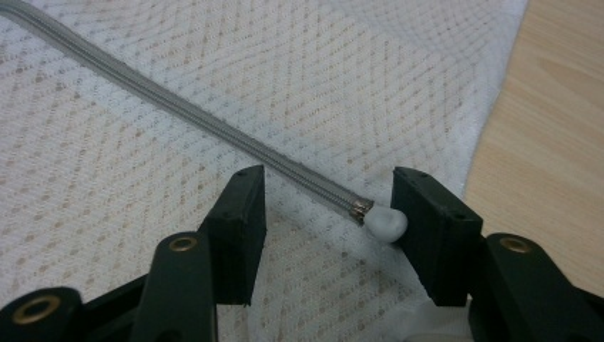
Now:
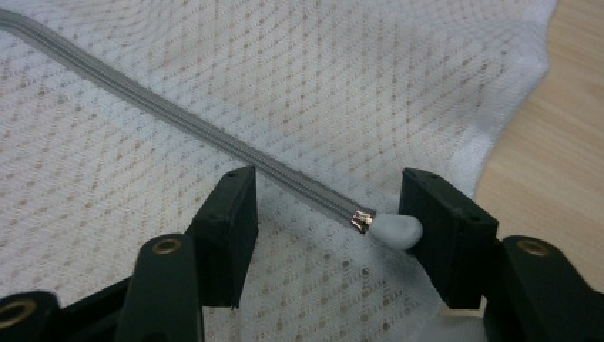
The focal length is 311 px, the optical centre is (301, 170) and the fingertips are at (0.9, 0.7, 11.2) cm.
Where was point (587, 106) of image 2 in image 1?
[544, 80]
